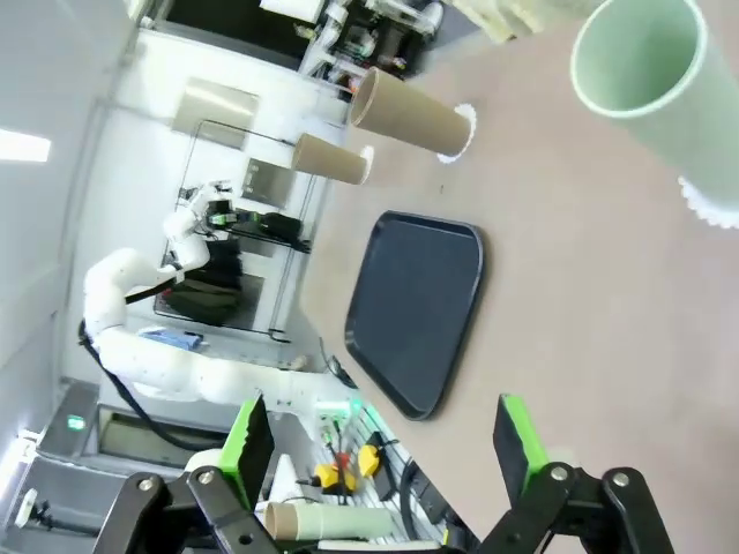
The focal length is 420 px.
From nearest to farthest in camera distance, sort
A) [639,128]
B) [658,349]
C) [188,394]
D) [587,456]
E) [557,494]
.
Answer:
[557,494]
[639,128]
[658,349]
[587,456]
[188,394]

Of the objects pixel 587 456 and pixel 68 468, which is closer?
pixel 587 456

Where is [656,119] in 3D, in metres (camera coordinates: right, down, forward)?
(0.131, -0.079, 0.149)

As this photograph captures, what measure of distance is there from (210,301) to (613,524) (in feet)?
13.868

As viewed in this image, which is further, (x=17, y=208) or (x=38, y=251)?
(x=38, y=251)

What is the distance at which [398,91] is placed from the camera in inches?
19.43

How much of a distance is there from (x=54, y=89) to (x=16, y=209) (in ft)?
3.179

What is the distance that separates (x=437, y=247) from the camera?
0.579m

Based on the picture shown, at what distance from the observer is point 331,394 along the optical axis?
3.348ft

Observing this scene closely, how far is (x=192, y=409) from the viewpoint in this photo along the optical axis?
13.785 ft

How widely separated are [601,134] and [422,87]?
0.465m

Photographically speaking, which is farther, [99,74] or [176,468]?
[176,468]

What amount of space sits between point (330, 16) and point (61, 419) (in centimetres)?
514.1

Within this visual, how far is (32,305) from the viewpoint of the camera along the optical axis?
116.06 inches

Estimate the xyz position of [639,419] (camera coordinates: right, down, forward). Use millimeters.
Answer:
(206, 99, 265)

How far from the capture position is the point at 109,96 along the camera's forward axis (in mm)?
3399

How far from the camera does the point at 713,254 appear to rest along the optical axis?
233 mm

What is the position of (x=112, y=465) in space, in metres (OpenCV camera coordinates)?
(-3.162, 2.146, 4.115)

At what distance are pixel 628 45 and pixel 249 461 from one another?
0.284 meters

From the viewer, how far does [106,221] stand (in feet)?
12.229

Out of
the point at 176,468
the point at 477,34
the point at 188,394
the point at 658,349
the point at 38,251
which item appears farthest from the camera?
the point at 176,468

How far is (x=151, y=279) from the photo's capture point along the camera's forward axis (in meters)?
1.046

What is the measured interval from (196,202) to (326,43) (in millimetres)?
2260
